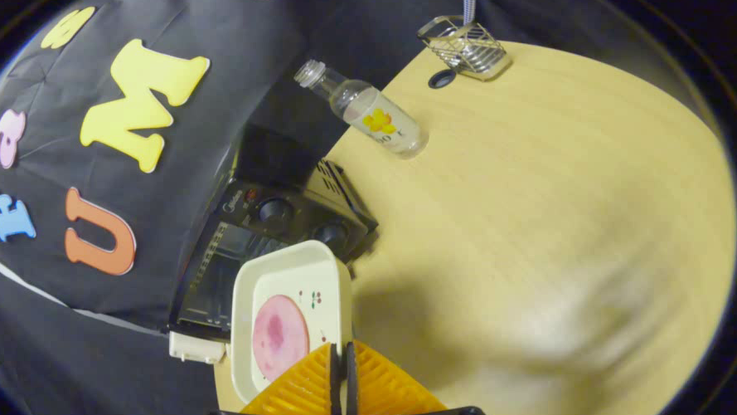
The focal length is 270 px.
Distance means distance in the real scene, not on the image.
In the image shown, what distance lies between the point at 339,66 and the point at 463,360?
65.3cm

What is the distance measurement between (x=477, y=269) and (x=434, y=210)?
96 mm

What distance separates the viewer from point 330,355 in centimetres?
11.4

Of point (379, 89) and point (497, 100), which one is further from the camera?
point (379, 89)

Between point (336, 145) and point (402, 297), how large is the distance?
0.395 metres

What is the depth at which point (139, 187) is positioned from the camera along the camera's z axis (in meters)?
0.521

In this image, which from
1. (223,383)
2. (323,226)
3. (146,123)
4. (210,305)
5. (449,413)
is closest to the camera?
(449,413)

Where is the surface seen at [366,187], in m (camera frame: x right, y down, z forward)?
(-0.002, -0.034, 0.413)

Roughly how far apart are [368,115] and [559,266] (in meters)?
0.266

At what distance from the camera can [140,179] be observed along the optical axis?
0.512m

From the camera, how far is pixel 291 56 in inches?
19.36

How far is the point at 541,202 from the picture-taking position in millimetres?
207

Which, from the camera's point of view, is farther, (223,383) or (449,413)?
(223,383)

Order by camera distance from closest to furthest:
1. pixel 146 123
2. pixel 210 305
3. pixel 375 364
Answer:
pixel 375 364 < pixel 210 305 < pixel 146 123

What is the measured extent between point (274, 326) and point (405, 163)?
0.288m

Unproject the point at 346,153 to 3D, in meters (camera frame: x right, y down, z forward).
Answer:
(-0.040, -0.119, 0.508)

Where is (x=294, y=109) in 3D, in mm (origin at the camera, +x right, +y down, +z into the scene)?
(-165, -270, 575)

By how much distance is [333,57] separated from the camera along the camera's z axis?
20.55 inches

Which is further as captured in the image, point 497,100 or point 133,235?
point 133,235

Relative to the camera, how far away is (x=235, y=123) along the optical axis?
21.51 inches

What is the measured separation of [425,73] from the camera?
16.89 inches

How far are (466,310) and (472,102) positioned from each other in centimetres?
29.5

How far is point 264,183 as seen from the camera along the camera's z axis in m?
0.241
